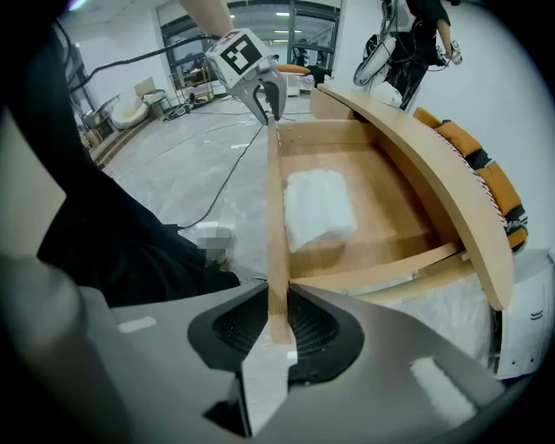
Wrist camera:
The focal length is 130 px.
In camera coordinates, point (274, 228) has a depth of 0.123m.
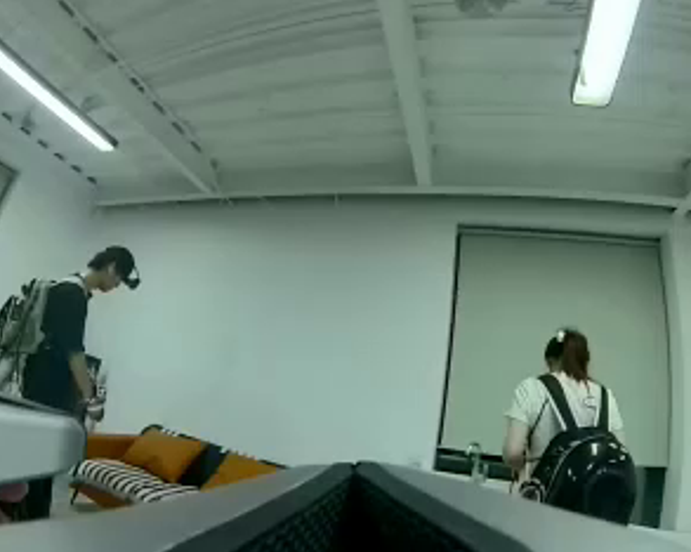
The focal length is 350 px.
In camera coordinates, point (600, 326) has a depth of 1.996m.
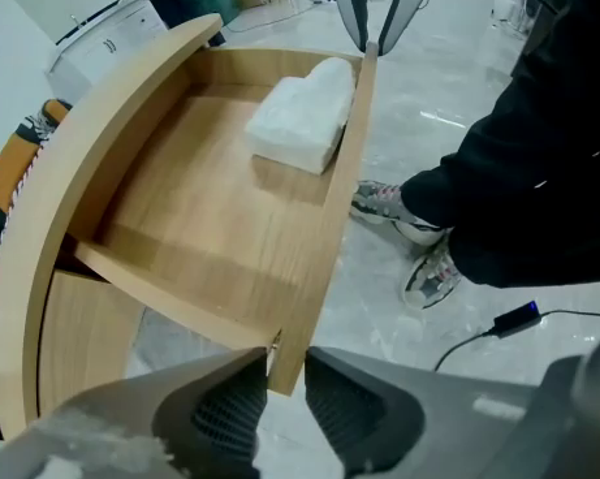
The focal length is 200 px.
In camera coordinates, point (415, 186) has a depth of 0.423m.
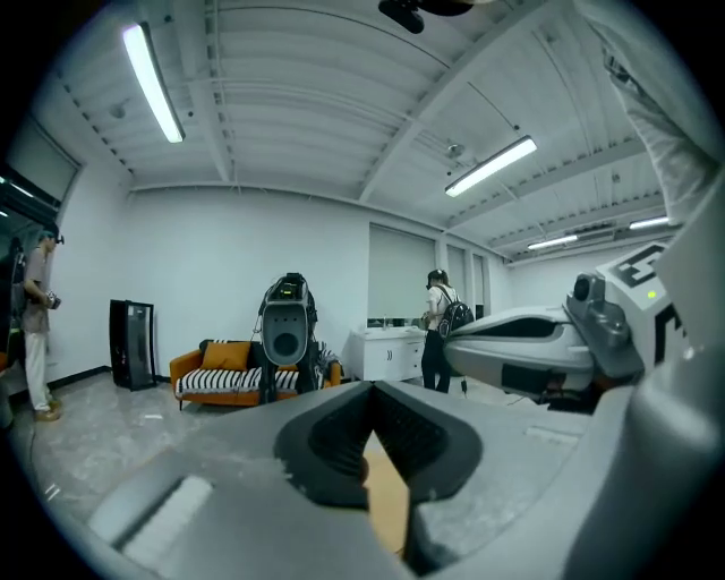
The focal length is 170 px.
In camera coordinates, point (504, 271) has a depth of 3.999m.
